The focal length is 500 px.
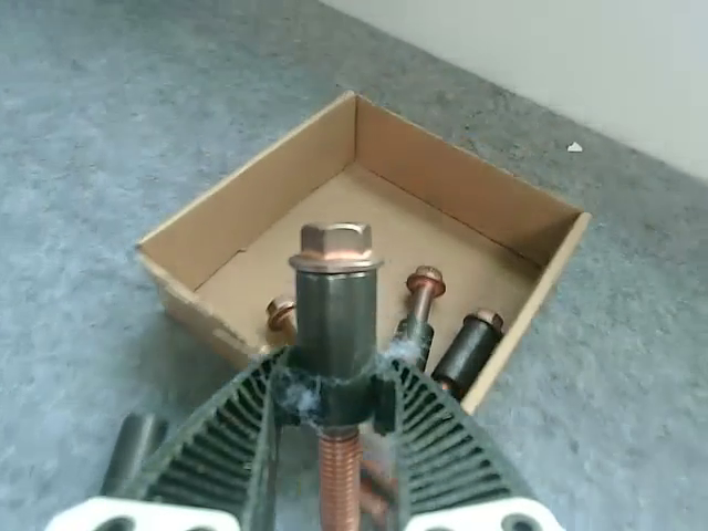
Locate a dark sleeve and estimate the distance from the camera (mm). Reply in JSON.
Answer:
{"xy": [332, 315], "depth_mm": 98}

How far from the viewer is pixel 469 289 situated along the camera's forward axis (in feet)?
0.90

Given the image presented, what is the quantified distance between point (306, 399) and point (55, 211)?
0.846ft

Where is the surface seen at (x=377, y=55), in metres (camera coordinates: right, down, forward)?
(0.009, -0.175, 0.415)

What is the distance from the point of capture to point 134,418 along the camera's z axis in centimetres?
20.4

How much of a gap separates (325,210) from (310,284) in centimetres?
20.8

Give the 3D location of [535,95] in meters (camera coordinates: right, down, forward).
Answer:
(0.130, -0.131, 0.384)

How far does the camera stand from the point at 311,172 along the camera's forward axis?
0.29m

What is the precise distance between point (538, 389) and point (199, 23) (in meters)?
0.40

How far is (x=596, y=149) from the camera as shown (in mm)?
356

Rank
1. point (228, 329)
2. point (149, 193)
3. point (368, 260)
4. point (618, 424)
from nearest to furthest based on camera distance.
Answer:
point (368, 260)
point (228, 329)
point (618, 424)
point (149, 193)

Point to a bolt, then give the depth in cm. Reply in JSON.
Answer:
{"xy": [335, 241], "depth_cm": 9.7}

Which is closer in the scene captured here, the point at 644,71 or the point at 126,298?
the point at 126,298

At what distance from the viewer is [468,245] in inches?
11.47

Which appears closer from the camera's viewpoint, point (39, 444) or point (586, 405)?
point (39, 444)

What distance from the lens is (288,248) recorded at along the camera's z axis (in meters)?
0.28

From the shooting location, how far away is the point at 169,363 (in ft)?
0.77

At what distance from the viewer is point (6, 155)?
31.6cm

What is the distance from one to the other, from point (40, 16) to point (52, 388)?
1.183ft
